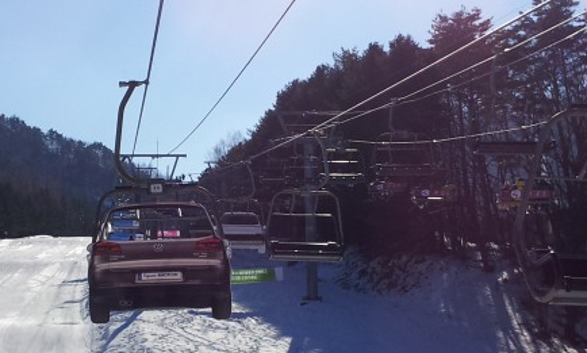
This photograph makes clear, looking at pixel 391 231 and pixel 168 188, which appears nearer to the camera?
pixel 168 188

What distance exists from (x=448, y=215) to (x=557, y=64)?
1408 centimetres

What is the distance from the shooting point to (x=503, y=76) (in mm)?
31366

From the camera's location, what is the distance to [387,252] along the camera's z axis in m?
46.4

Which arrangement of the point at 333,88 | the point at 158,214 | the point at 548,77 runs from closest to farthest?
the point at 158,214, the point at 548,77, the point at 333,88

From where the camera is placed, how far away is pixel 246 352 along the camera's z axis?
36047 millimetres

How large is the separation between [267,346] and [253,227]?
1527cm

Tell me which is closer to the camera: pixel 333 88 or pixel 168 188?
pixel 168 188

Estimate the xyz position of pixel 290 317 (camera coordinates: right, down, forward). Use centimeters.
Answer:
(-17, 648, 4278)

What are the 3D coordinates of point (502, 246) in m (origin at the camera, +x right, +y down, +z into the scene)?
(8.11, 2.84, 38.29)

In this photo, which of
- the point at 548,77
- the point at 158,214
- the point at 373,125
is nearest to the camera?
the point at 158,214

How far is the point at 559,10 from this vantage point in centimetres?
3306

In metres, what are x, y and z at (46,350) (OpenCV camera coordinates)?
(-9.29, 6.60, 33.78)

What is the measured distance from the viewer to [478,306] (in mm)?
42600

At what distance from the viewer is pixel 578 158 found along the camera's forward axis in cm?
2010

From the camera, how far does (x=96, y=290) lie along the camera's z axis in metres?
10.4

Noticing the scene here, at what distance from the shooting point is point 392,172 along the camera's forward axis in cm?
2402

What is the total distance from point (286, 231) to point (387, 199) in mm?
2903

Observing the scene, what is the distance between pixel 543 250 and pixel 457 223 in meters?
36.1

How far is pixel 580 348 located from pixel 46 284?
1130 inches

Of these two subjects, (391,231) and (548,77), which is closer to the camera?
(548,77)

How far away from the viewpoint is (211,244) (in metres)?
10.7

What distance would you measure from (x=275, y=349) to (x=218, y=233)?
26.9m
